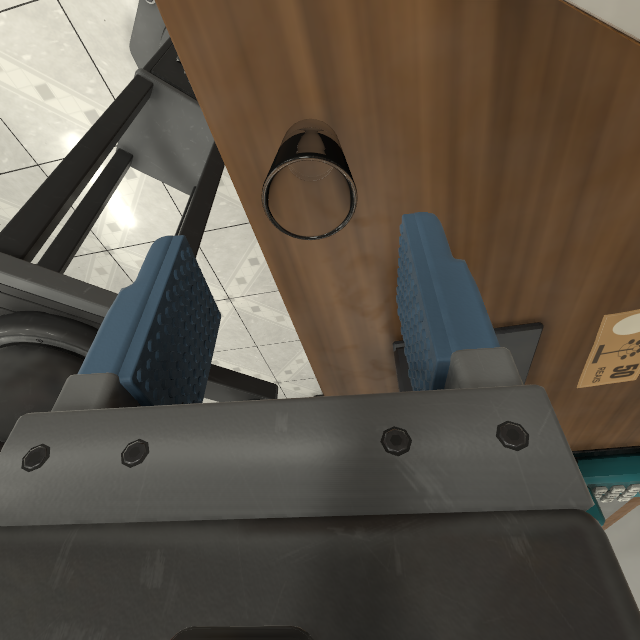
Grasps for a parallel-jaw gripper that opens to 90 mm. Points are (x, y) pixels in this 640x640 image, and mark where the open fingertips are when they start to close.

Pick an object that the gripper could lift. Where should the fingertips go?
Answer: [[247, 168], [373, 173]]

